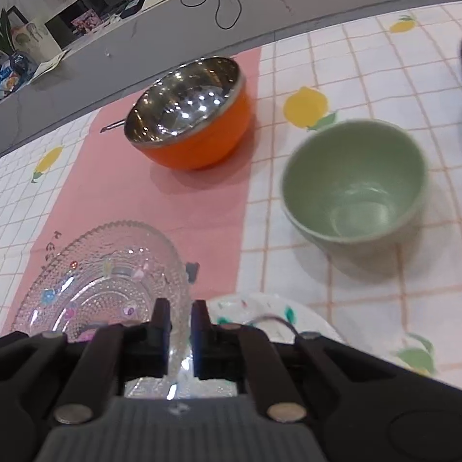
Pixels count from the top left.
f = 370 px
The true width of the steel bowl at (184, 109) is 10.9 cm.
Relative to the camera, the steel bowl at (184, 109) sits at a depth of 36.8 cm.
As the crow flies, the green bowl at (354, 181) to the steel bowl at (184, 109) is 19.7 cm.
